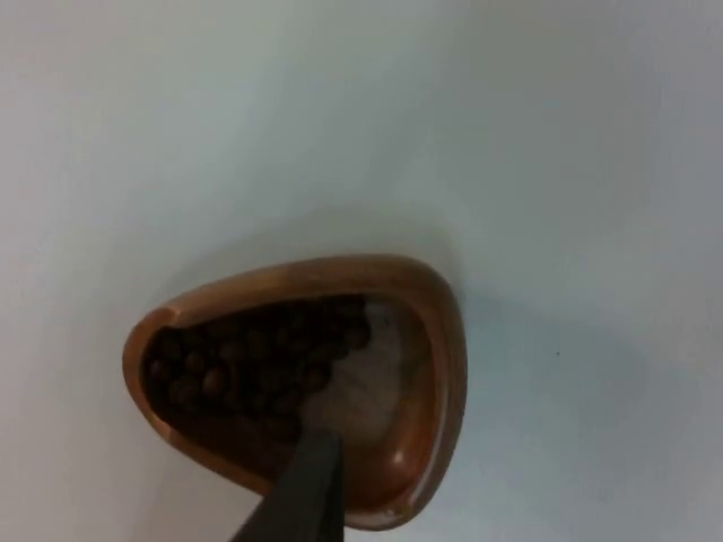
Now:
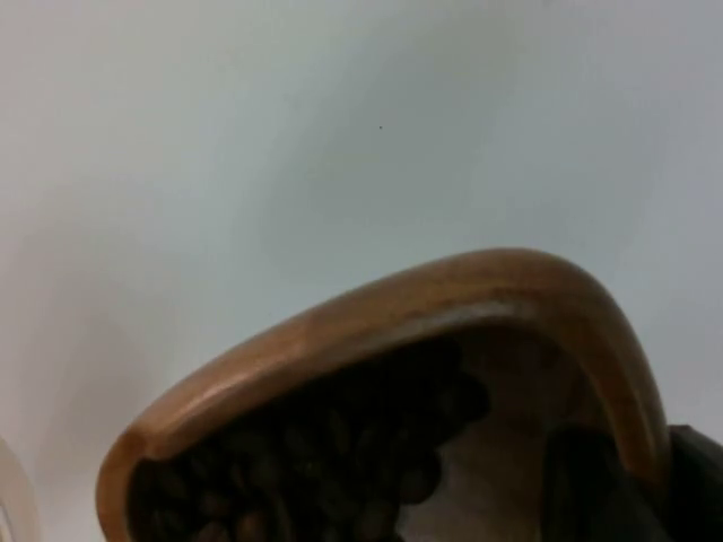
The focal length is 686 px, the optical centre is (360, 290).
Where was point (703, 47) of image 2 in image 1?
out of view
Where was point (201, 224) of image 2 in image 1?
[405, 212]
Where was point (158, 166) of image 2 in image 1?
[310, 116]
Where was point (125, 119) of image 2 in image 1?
[235, 33]
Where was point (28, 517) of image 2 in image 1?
out of view
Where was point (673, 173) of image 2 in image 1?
out of view
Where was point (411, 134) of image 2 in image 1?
out of view
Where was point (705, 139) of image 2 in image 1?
out of view
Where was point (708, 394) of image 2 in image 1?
out of view
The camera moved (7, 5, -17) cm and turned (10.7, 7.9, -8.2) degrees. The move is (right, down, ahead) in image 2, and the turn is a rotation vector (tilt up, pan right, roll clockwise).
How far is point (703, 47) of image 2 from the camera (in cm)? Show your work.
Same point in image 1: out of view, so can't triangulate
Depth by eye ≈ 38.1 cm
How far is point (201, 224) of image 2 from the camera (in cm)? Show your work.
Same point in image 1: (405, 212)
Lens distortion: small
Corrected for the turn = (405, 212) rotated by (-10.7, -7.9, 8.2) degrees = (312, 341)
Disparity in y = 341 - 224 = 117 px
Pixels from centre = 341 - 290 = 51 px
Depth = (focal length · move down - pixels from centre · move ahead) / disparity = (686 · 5 - 51 · (-17)) / 117 = (3430 - (-867)) / 117 = 4297 / 117 = 36.7 cm
